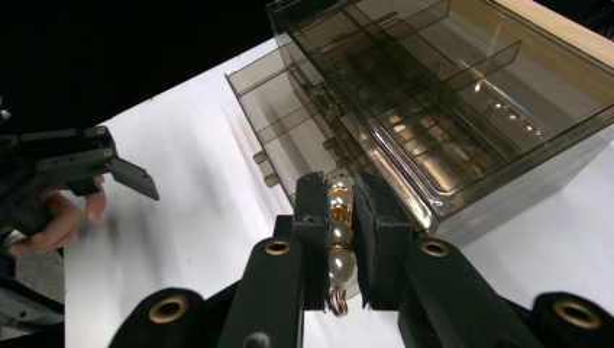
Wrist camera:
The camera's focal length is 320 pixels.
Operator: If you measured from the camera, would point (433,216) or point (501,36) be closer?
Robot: Point (433,216), by the look of it.
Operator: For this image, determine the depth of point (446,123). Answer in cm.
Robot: Somewhere near 28.7 cm.
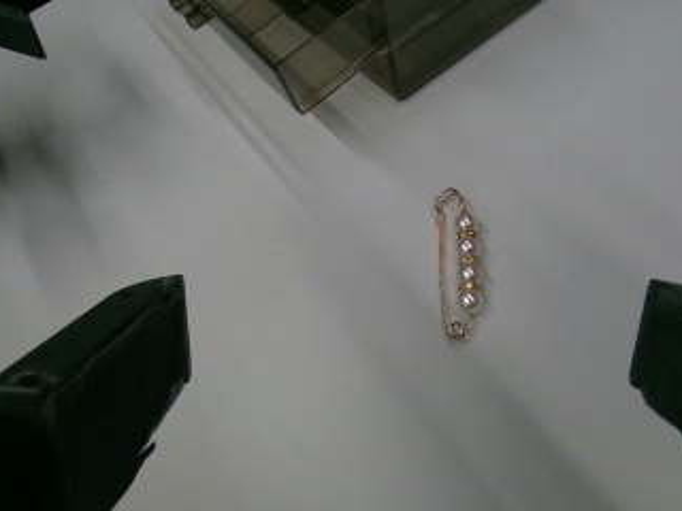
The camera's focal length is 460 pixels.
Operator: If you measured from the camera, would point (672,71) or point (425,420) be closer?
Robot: Point (425,420), by the look of it.
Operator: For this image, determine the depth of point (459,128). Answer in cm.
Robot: Somewhere near 25.2 cm.
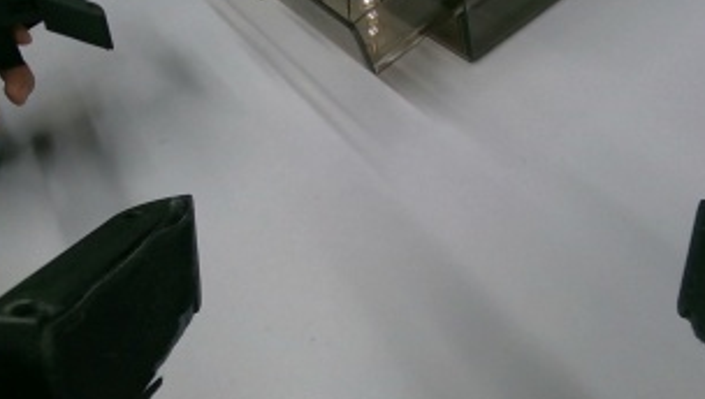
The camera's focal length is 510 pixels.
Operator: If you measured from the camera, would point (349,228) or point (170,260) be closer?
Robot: Point (170,260), by the look of it.
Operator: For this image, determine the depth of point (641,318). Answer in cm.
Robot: Somewhere near 18.1 cm.
